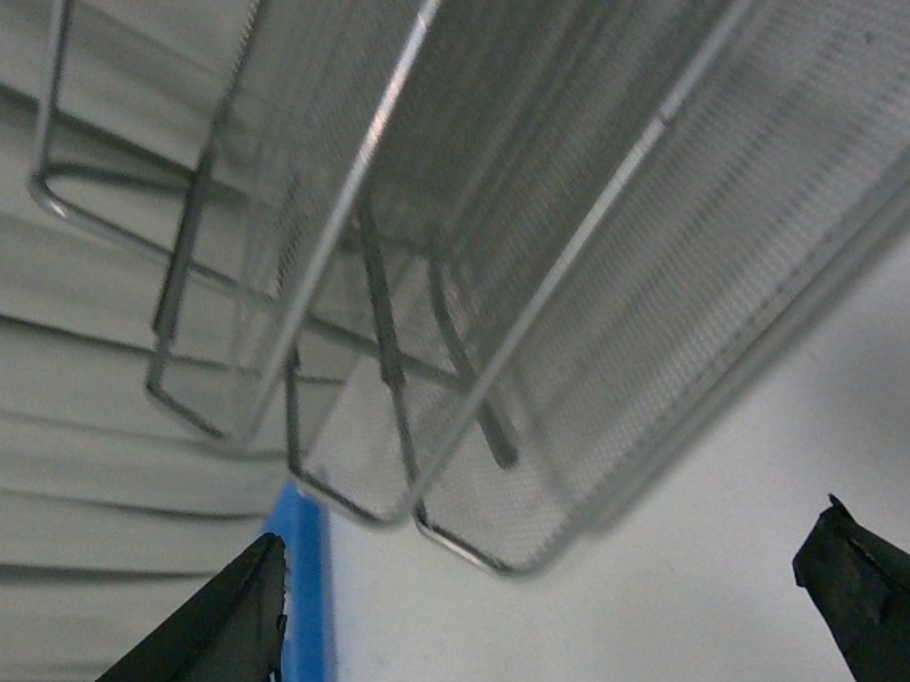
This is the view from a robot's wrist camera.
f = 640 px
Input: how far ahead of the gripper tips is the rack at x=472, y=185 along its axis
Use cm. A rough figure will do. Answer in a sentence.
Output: Depth-wise, along the approach, the rack at x=472, y=185 lies in front of the fingers by 43 centimeters.
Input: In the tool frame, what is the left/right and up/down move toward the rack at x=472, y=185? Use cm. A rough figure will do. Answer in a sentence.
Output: To center the rack at x=472, y=185 on the tool axis, the gripper moves 1 centimeter to the left and 4 centimeters down.
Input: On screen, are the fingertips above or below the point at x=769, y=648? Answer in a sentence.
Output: The fingertips appear above the point at x=769, y=648 in the photo.
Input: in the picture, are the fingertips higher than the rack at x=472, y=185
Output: No.
